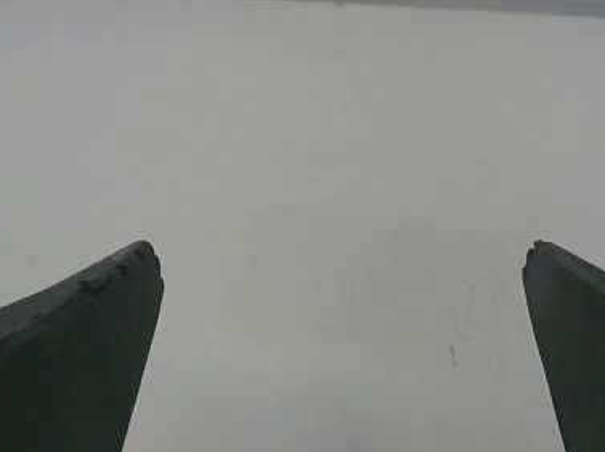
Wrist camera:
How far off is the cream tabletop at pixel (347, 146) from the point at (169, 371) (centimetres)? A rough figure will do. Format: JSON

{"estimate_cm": 19}

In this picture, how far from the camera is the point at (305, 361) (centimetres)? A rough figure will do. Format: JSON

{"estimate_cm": 38}

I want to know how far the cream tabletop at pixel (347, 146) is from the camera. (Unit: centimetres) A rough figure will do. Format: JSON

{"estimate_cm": 45}

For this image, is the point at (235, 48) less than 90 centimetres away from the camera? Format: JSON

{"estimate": true}

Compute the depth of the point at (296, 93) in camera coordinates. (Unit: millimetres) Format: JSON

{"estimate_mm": 476}

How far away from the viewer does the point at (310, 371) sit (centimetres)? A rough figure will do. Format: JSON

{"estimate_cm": 38}

